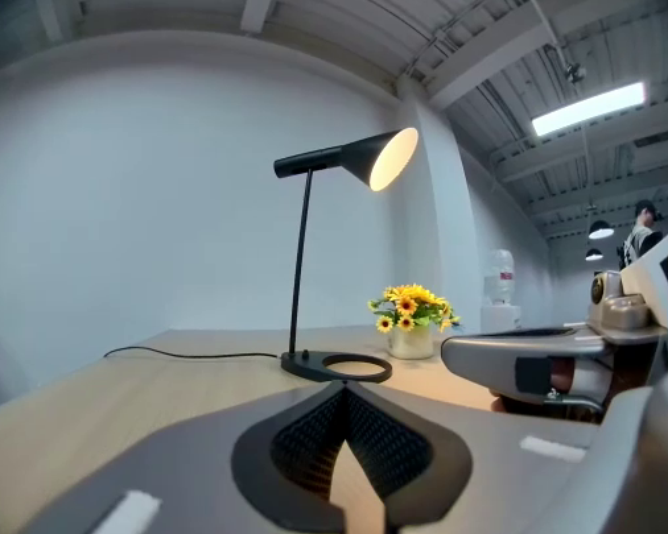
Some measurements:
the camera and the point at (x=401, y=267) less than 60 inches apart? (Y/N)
Y
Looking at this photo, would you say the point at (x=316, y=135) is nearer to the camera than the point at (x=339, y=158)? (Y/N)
N
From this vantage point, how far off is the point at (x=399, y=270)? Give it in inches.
49.9 inches
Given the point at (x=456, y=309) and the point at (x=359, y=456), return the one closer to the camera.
the point at (x=359, y=456)
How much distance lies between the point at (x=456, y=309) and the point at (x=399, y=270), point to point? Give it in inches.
17.4 inches
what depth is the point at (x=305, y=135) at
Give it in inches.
43.5 inches
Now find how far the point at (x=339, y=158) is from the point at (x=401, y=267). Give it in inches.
40.0 inches
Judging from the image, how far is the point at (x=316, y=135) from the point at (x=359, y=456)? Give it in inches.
55.7 inches
